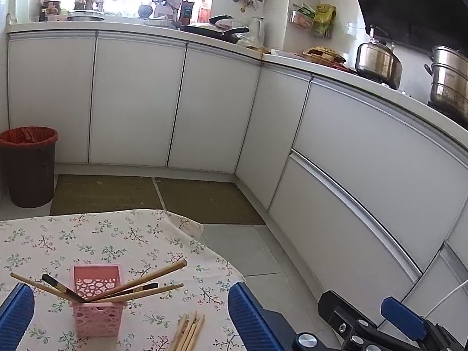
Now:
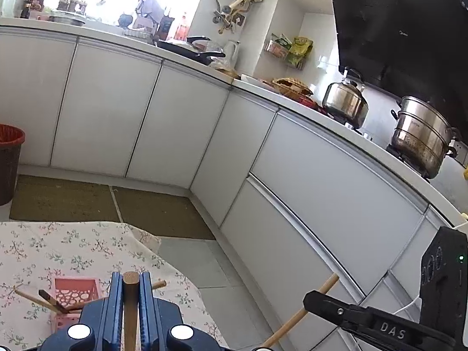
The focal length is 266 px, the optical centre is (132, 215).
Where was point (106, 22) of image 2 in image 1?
[126, 15]
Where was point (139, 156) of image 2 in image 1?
[179, 144]
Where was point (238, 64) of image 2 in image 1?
[266, 41]
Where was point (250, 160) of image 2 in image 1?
[291, 136]
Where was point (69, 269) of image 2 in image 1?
[99, 260]
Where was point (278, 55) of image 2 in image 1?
[304, 25]
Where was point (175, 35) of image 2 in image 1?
[197, 19]
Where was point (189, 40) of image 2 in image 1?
[212, 21]
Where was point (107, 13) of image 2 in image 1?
[125, 7]
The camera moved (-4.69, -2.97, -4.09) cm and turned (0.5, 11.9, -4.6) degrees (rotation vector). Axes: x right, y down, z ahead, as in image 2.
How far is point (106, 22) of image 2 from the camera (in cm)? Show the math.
Same point in image 1: (126, 15)
Lens distortion: too large to triangulate
Depth by eye ≈ 136.2 cm
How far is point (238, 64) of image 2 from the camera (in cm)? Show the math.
Same point in image 1: (266, 41)
Lens distortion: too large to triangulate
Depth by eye ≈ 150.1 cm
